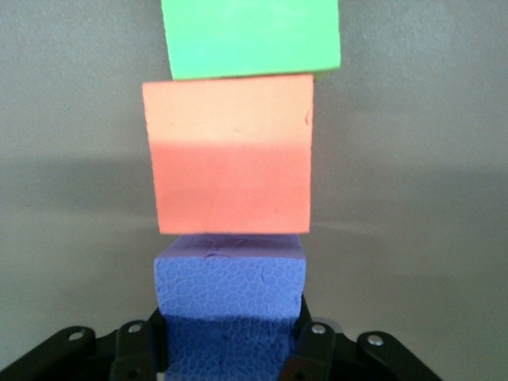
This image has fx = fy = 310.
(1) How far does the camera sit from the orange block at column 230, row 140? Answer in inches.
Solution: 4 inches.
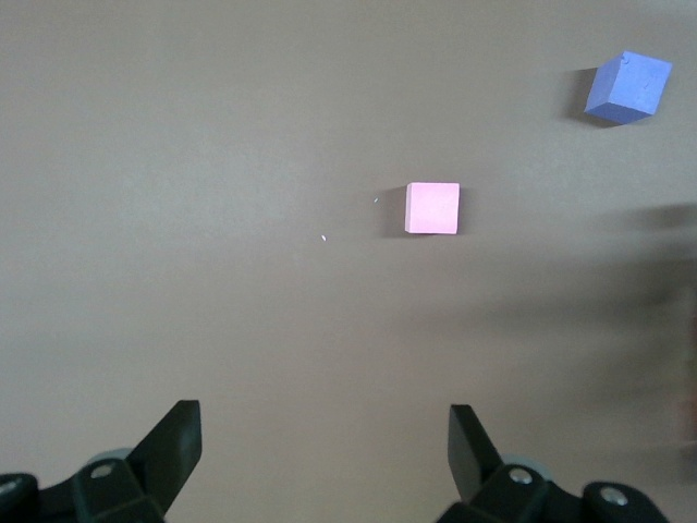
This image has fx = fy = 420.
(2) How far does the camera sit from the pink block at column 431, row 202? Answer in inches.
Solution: 21 inches.
